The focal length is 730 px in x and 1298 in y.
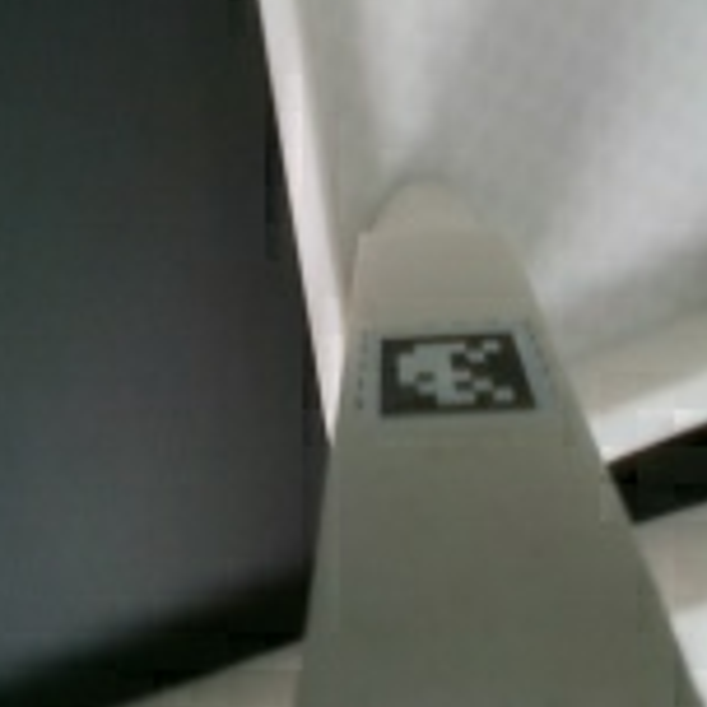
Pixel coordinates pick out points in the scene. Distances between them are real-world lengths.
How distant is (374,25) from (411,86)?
0.012 meters

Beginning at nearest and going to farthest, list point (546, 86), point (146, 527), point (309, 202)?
point (309, 202) < point (546, 86) < point (146, 527)

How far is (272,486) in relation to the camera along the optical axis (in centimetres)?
19.8

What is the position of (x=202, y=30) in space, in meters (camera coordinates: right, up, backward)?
(-0.035, 0.043, -0.180)

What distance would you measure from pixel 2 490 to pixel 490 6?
0.142 m

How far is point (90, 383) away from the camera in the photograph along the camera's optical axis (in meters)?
0.194

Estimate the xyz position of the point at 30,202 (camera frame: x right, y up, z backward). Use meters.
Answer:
(-0.078, 0.020, -0.187)

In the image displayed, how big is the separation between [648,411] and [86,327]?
138mm

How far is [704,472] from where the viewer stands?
192 millimetres

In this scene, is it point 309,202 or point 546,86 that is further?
point 546,86

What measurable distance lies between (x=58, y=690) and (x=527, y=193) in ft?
0.483

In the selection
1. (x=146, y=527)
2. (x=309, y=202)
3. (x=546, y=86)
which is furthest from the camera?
(x=146, y=527)

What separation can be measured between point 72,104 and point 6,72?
0.015 metres

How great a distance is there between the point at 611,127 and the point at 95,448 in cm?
13.9

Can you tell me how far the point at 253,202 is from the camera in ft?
0.610

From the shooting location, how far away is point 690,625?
16.8 cm

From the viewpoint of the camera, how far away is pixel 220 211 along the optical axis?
0.186m

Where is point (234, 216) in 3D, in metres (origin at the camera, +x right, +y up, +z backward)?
(-0.029, 0.019, -0.186)

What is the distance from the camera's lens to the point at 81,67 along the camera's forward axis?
182 millimetres

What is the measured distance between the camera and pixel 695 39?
0.574ft

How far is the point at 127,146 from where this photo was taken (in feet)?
0.606
